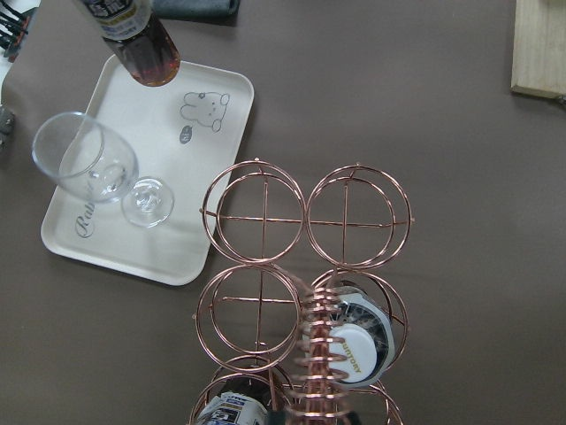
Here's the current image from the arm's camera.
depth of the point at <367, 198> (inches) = 21.4
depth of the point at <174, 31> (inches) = 24.0
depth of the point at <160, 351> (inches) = 20.0
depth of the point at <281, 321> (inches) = 20.1
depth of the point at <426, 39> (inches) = 23.4
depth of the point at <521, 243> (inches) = 20.7
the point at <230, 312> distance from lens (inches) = 20.3
